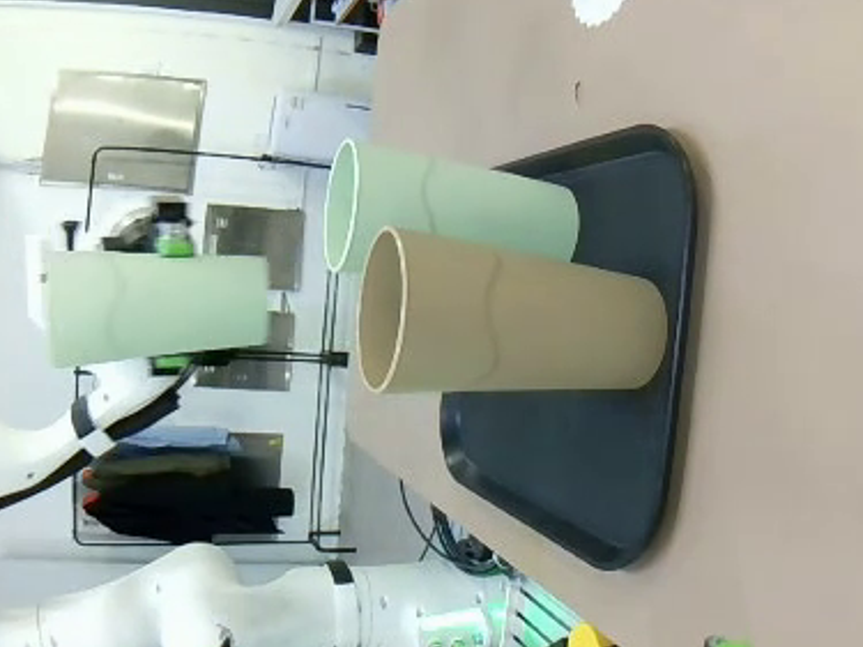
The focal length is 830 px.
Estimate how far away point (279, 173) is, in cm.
413.8
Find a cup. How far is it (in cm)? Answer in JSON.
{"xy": [413, 192], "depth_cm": 49.2}
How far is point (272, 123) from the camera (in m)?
4.079
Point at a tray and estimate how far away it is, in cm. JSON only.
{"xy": [571, 461], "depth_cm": 55.1}
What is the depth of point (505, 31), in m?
0.672
